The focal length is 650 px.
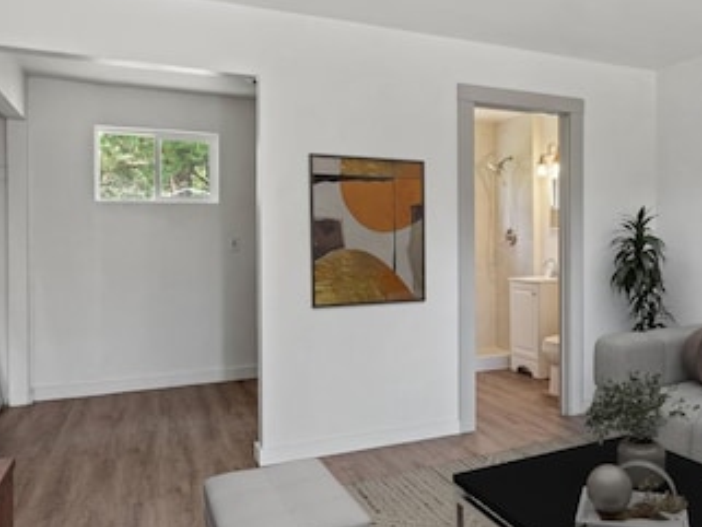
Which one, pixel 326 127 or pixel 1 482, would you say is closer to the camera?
pixel 1 482

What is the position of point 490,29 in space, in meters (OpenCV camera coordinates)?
(0.94, -1.55, 4.23)

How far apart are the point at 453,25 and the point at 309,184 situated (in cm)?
140

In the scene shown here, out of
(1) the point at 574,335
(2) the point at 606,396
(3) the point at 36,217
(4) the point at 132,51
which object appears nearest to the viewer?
(2) the point at 606,396

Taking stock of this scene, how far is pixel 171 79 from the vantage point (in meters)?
5.97

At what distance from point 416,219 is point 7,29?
95.4 inches

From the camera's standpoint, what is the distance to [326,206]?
167 inches

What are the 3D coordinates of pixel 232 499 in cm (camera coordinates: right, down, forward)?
(-43, 91, 265)

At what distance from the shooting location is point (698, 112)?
178 inches

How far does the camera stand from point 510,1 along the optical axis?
370 centimetres

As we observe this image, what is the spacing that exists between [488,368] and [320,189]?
3316mm

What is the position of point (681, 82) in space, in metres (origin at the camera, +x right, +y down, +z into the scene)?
(2.57, -1.43, 4.68)

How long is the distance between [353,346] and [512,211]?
3278 mm

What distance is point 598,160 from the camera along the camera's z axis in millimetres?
4829

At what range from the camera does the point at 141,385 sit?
6.40 metres

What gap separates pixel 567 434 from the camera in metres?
4.37

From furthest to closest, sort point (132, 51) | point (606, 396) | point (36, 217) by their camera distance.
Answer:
point (36, 217), point (132, 51), point (606, 396)

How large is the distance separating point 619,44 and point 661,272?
70.6 inches

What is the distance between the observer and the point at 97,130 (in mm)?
6271

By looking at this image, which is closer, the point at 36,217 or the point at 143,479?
the point at 143,479

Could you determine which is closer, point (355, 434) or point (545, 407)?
point (355, 434)

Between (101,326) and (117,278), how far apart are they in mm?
437

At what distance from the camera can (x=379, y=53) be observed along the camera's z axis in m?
4.34
